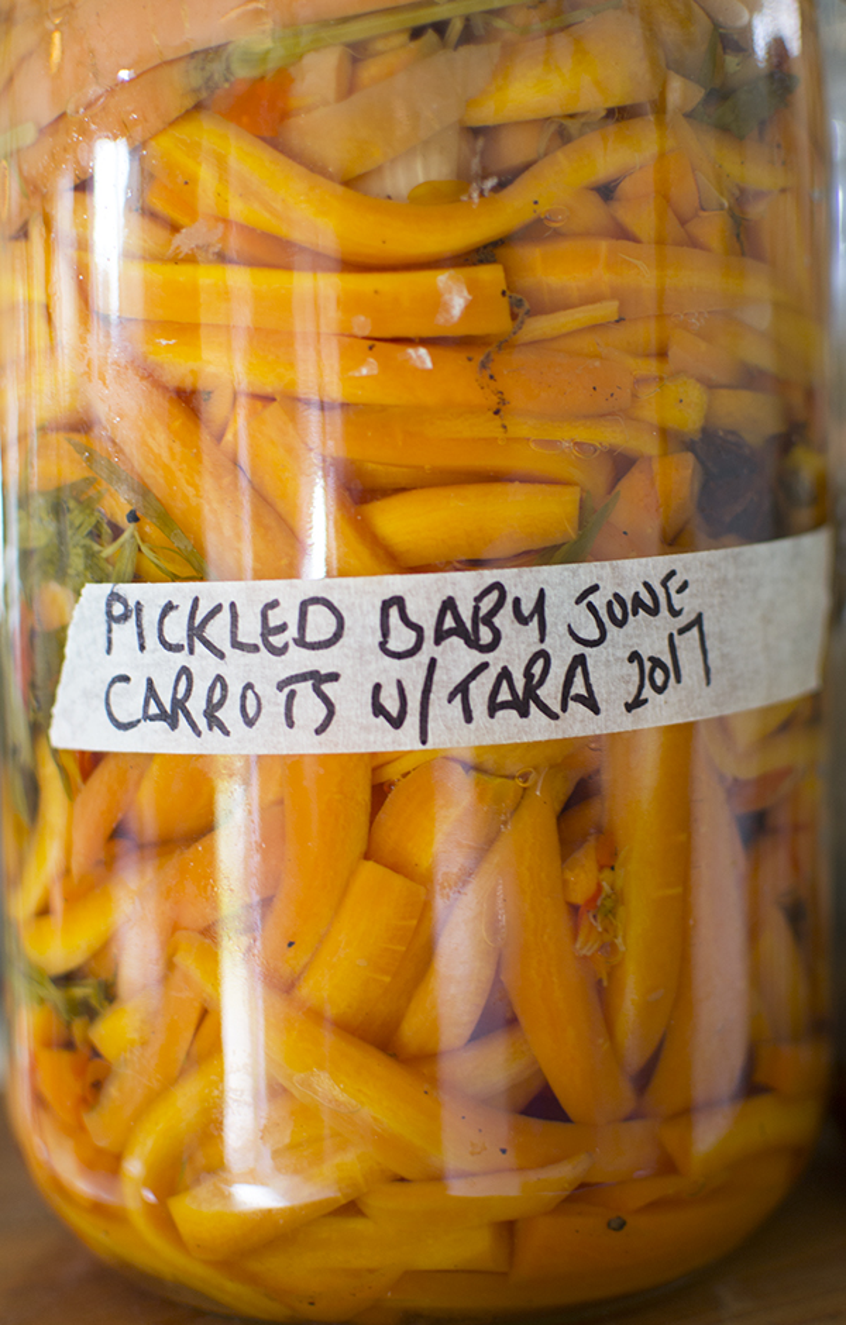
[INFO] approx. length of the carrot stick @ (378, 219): 2.7 inches.
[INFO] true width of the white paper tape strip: 0.9 inches.
